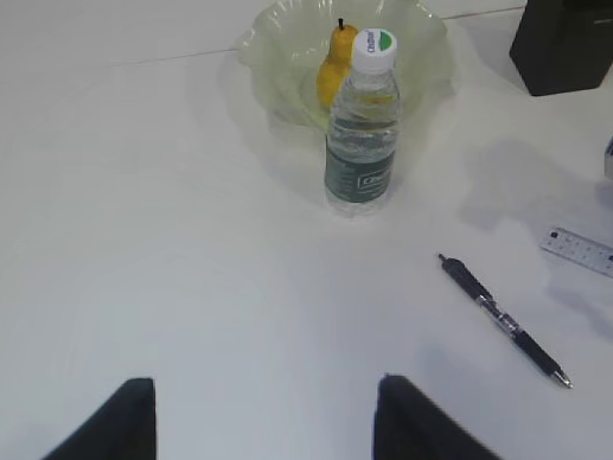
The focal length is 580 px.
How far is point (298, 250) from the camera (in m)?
0.541
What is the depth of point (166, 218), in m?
0.573
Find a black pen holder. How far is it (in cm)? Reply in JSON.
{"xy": [572, 46], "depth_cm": 56.5}
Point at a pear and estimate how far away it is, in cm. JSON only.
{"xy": [336, 64], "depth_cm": 58.1}
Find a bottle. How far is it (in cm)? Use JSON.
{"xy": [362, 117], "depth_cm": 45.4}
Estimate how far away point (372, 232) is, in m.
0.545
